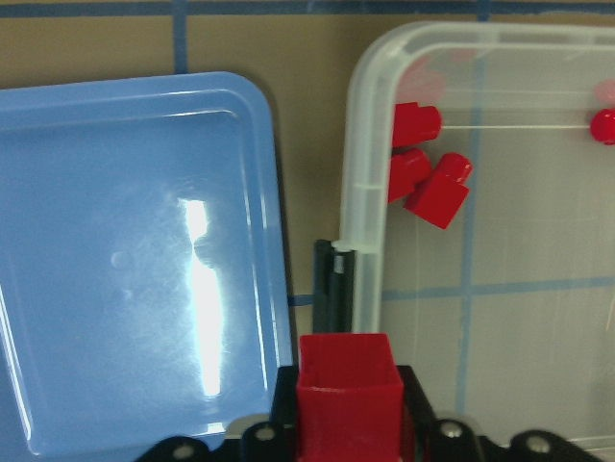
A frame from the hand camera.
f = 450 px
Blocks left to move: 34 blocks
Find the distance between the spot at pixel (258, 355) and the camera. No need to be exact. 16 inches
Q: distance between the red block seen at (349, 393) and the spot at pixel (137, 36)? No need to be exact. 13 inches
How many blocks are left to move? There are 34 blocks left to move.
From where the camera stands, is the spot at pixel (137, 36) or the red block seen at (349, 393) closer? the red block seen at (349, 393)
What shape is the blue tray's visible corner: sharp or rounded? Rounded
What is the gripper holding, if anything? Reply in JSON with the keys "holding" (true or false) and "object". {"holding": true, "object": "red block"}
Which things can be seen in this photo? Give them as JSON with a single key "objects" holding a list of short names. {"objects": ["blue tray", "clear plastic bin", "red blocks", "black gripper", "tabletop with blue lines"]}
